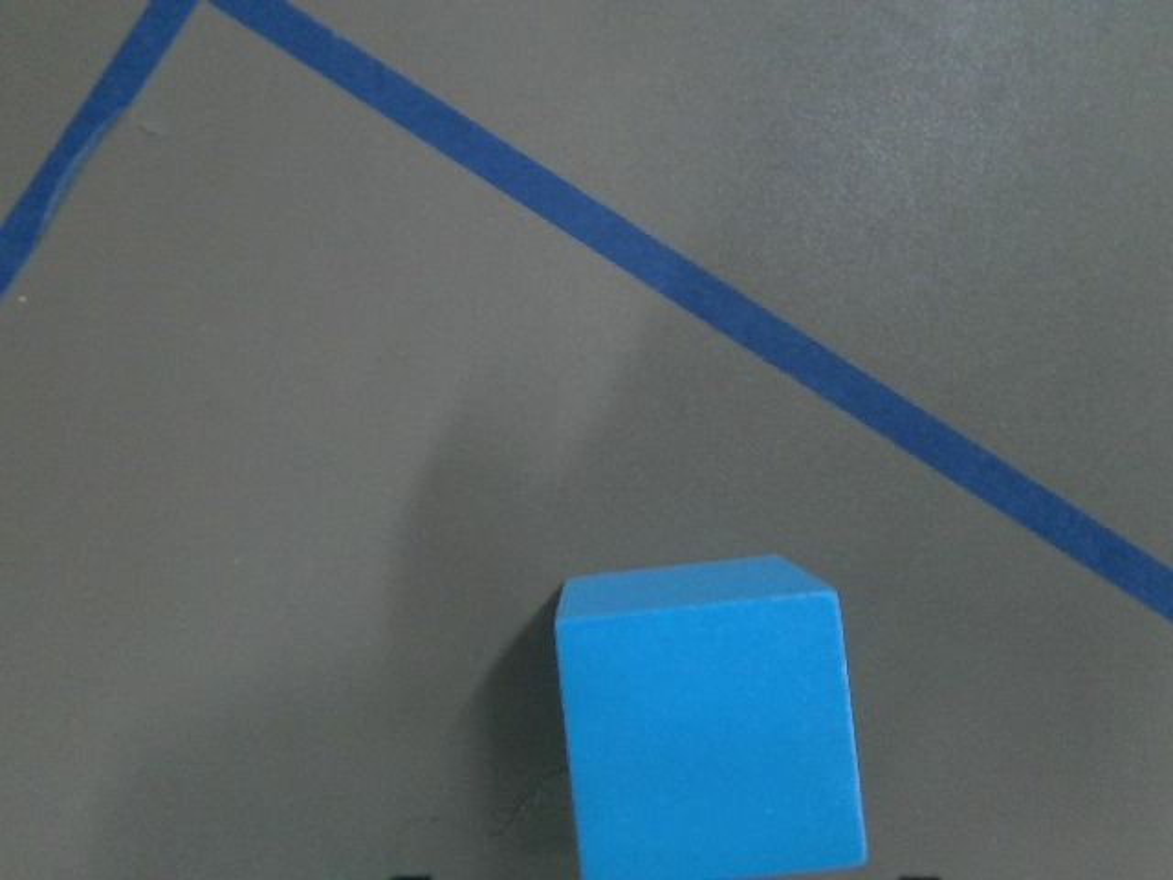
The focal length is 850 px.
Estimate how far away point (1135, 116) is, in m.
0.195
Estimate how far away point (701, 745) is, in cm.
14.8
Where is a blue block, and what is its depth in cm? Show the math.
Position in the image: (706, 701)
Edge pixels: (568, 737), (848, 707)
Apparent span = √((848 - 568)² + (737 - 707)²) = 282 px
True span ≈ 4.9 cm
Depth = focal length × true span / apparent span = 850 × 4.9 / 282 = 14.8 cm
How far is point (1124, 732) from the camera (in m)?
0.195
